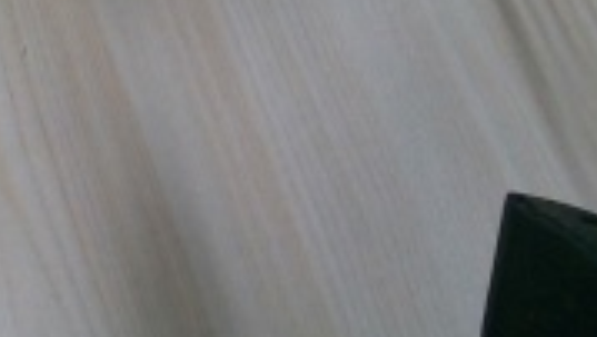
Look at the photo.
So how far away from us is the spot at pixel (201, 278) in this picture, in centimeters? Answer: 17.8 centimeters
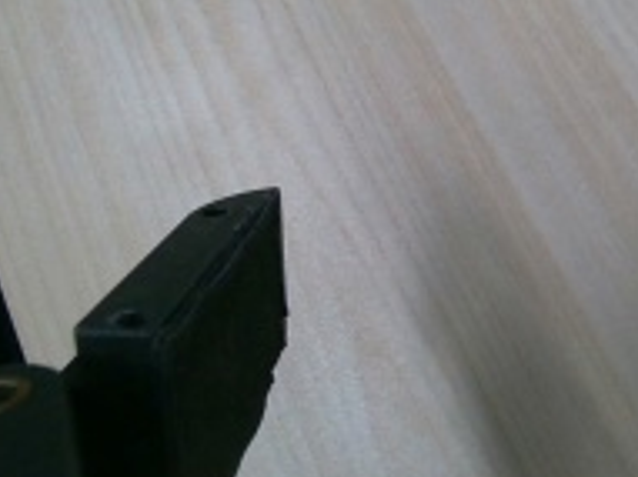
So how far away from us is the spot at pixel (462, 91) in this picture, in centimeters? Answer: 13.9 centimeters
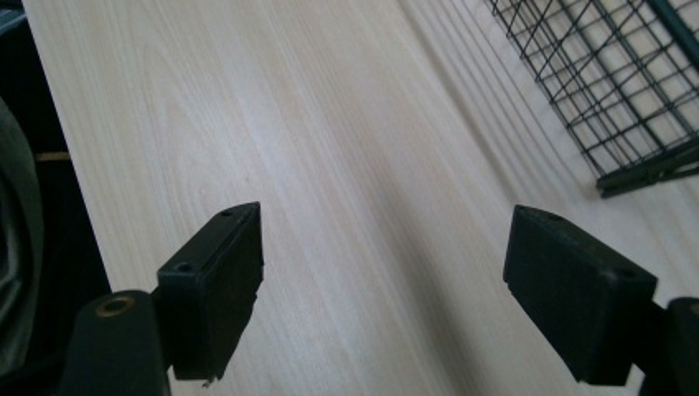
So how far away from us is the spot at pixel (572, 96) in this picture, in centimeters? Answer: 16.5 centimeters
